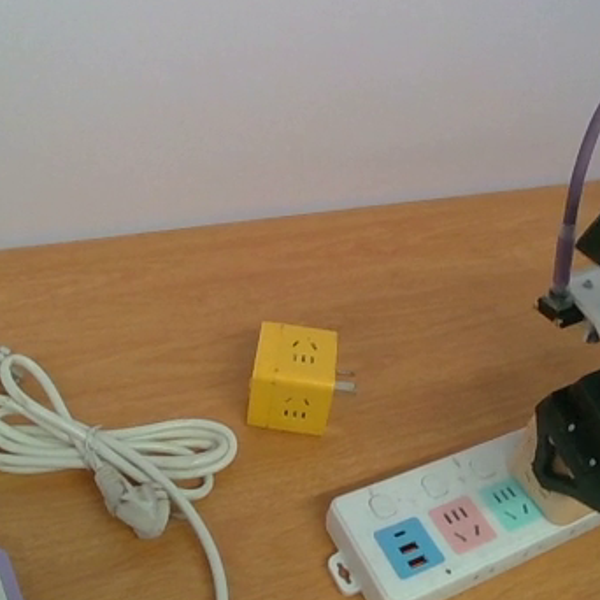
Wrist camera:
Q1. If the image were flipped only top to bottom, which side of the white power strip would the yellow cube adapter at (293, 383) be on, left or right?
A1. Left.

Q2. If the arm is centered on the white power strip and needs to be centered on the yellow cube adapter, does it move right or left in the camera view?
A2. Left.

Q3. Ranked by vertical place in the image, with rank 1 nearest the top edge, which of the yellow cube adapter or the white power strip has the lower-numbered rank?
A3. The yellow cube adapter.

